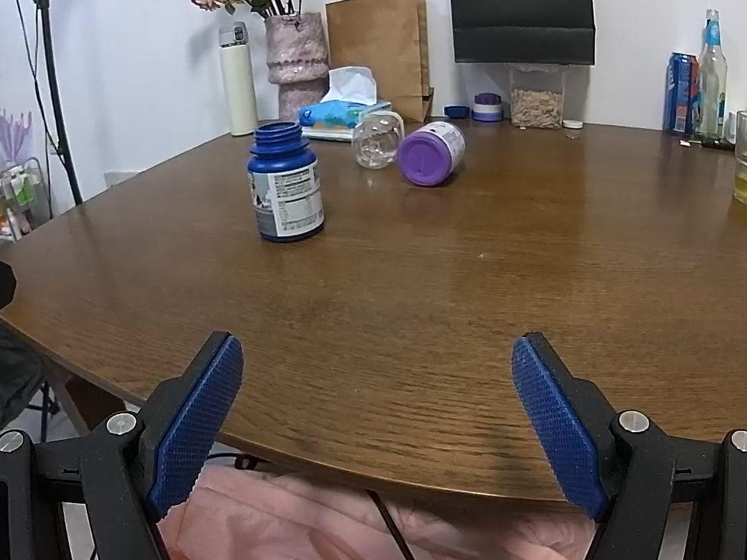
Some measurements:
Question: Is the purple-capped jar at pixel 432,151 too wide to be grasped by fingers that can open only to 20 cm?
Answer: no

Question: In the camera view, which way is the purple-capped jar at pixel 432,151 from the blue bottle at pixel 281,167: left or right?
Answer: right

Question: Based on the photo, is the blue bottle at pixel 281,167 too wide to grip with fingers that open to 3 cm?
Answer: yes

